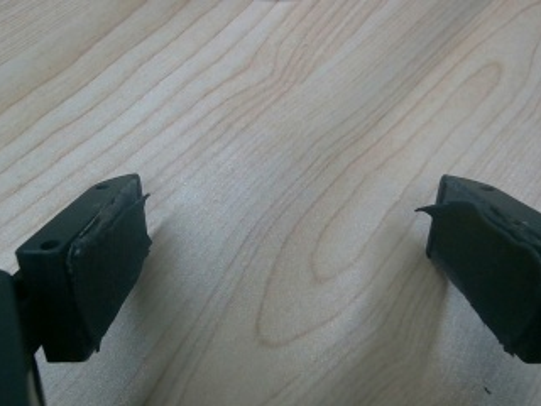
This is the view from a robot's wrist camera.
Q: Estimate depth: the spot at (195, 136). [inches] A rough figure will do.
A: ~5 in
Q: Distance of the spot at (376, 104) from the lens? [inches] A rough figure will do.
A: ~5 in
Q: Determine whether the spot at (464, 271) is positioned farther from the camera than the spot at (386, 171). Yes or no?
A: no
Q: quick q: the spot at (291, 359) under 2.3 in from the cam? Yes or no?
A: no
